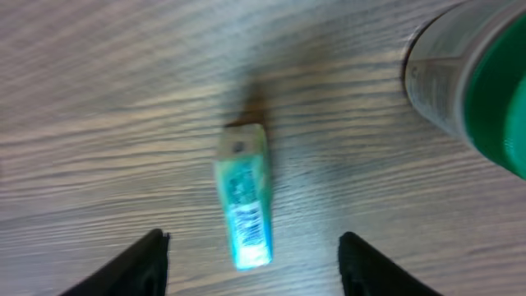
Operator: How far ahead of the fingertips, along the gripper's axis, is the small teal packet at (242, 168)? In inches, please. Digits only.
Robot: 1.8
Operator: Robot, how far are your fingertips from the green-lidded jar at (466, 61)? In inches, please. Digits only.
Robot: 4.1
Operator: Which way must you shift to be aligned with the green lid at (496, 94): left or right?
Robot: right
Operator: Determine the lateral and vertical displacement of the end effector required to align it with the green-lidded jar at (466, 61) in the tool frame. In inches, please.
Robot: right by 3.1, up by 2.3
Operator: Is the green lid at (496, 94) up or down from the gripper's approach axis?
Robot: up
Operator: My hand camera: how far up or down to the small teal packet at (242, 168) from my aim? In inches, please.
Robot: up by 0.2
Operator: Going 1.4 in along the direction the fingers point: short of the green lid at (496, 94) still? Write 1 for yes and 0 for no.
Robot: 0
